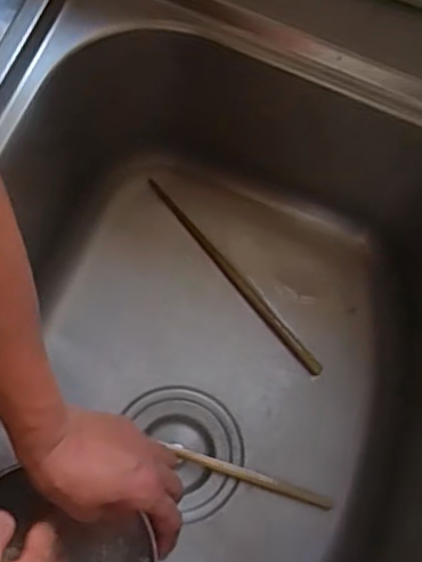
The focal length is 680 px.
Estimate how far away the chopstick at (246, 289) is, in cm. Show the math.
Endpoints: (149, 178), (320, 374)
Physical size ≈ 22.7 cm
Apparent size = √((320 − 149)² + (374 − 178)²) = 260 px
Distance = focal length × physical size ÷ apparent size = 680 × 22.7 ÷ 260 = 59.4 cm
